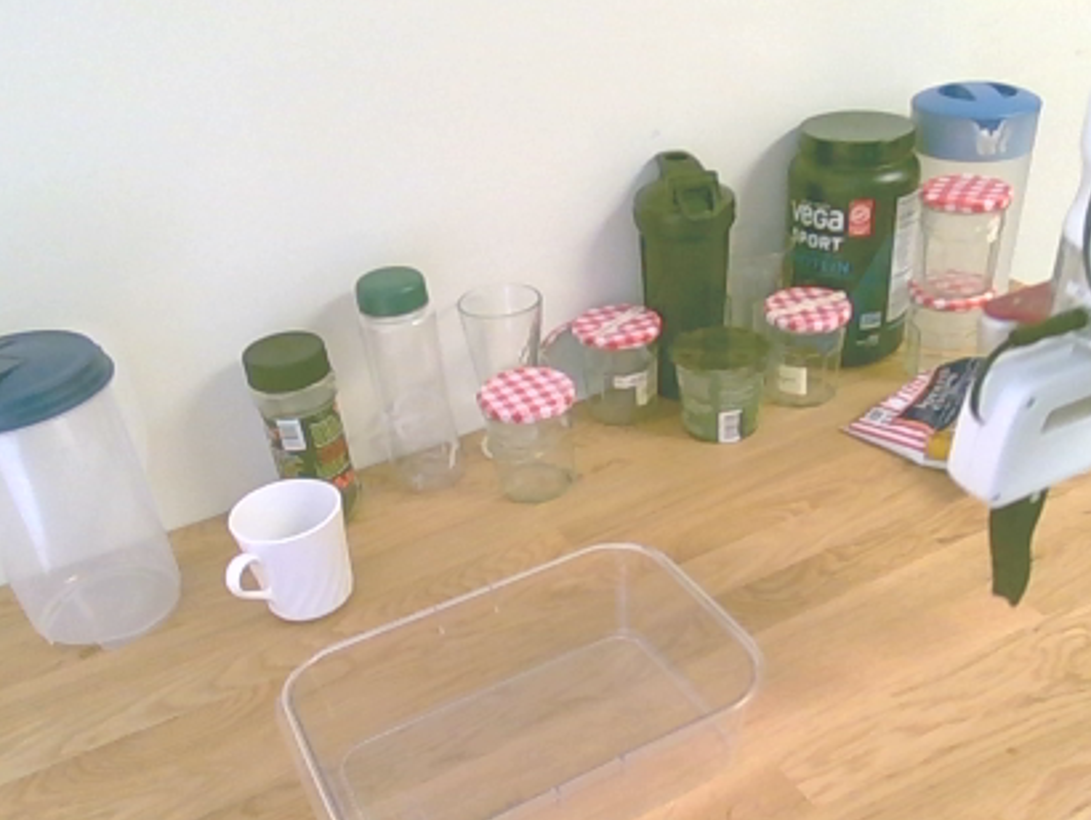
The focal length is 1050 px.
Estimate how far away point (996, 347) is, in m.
0.514
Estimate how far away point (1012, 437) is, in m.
0.532
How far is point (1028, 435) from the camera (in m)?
0.537
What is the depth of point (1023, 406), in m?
0.522
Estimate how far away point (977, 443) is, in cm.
54.1
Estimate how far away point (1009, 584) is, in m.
0.631
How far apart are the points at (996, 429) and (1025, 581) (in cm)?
13.7
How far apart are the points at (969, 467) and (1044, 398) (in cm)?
5.0
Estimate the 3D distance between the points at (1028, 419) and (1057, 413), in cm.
2.4
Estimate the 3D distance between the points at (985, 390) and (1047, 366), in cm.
3.1
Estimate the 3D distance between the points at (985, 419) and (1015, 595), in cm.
14.6
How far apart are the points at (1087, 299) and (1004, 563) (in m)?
0.170
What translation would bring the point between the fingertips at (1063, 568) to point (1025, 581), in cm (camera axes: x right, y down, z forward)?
-3.5, 0.7, -3.0
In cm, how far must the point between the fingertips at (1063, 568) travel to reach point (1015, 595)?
4.9
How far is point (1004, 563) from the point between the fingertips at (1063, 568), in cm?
5.7
